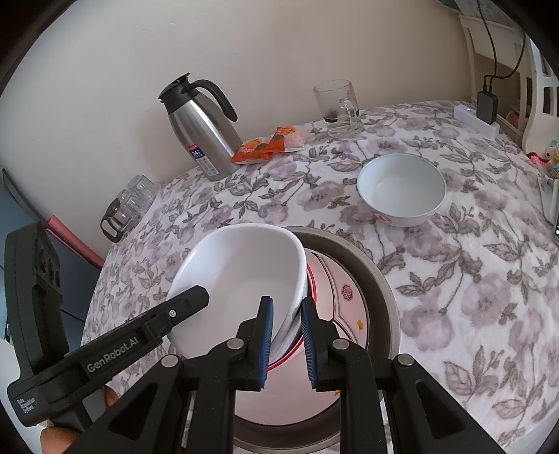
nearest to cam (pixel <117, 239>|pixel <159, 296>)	Pixel <159, 296>.
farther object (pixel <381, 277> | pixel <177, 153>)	Pixel <177, 153>.
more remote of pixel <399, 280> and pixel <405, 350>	Pixel <399, 280>.
